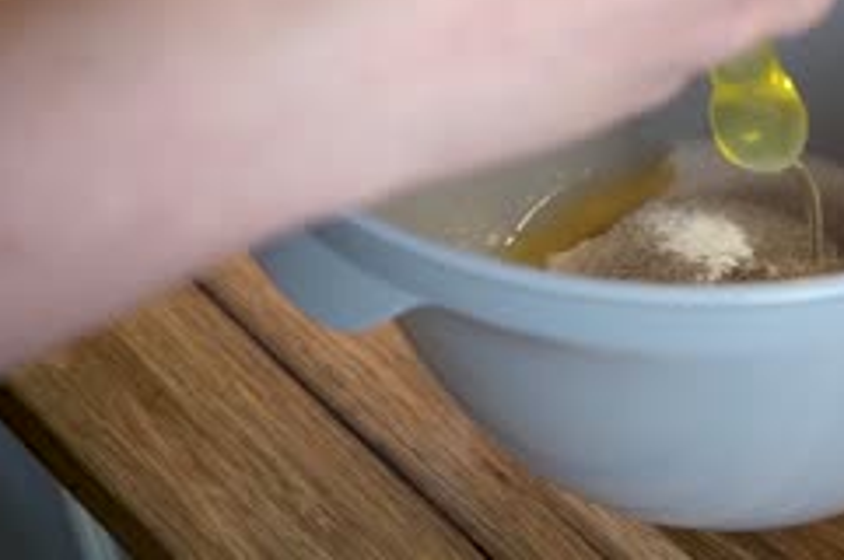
<question>Distance, the bowl handle seen at (x=330, y=285) to the bowl rim seen at (x=828, y=281)? (in centimetres) Just the number.</question>
<answer>13.6</answer>
